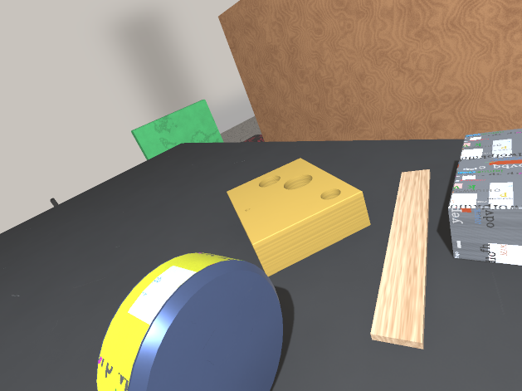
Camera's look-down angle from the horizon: 23 degrees
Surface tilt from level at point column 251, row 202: 0 degrees
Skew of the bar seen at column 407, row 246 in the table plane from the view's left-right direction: 62 degrees
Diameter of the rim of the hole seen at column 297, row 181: 30 millimetres
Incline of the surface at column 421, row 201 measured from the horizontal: 0 degrees
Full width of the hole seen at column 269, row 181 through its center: 25 millimetres
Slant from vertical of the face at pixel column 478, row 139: 90 degrees
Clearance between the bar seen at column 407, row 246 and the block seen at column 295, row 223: 18 millimetres
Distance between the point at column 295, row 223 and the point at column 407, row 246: 79 millimetres
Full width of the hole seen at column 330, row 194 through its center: 17 millimetres
